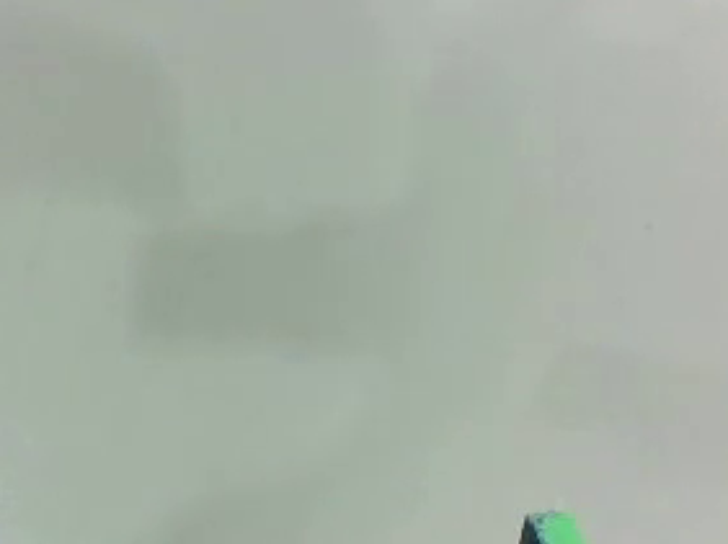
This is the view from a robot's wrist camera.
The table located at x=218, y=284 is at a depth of 251 mm.
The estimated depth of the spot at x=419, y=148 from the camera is 262 mm.
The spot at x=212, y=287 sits 251 mm from the camera.
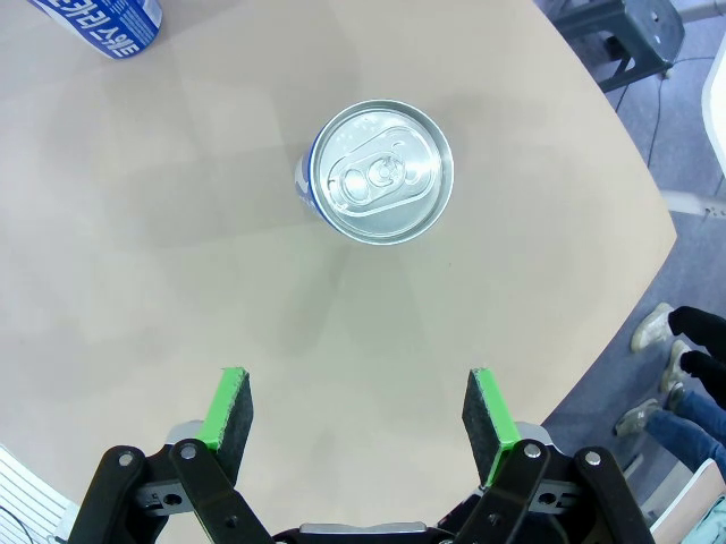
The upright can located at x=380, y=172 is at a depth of 139 mm.
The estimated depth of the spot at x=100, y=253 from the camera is 239 mm.
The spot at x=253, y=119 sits 243 mm from the camera.
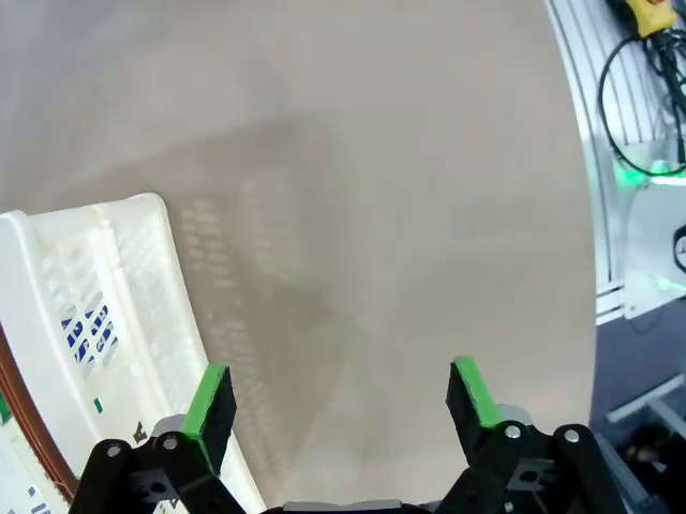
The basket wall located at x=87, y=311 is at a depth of 193 mm.
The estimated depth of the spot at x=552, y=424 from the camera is 345 mm.
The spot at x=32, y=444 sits 128 mm from the camera.
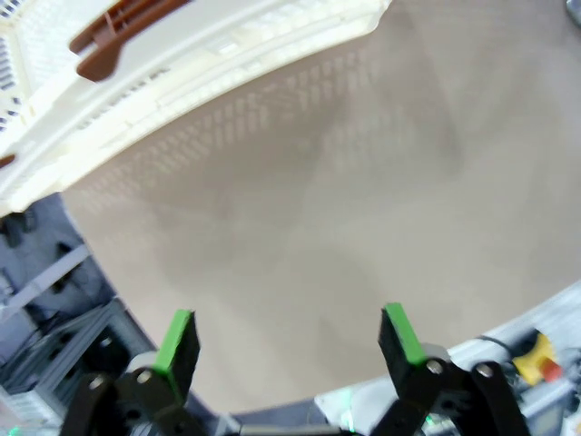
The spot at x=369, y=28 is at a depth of 242 mm.
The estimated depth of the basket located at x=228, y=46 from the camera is 166 mm.
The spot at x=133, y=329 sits 1395 mm from the camera.
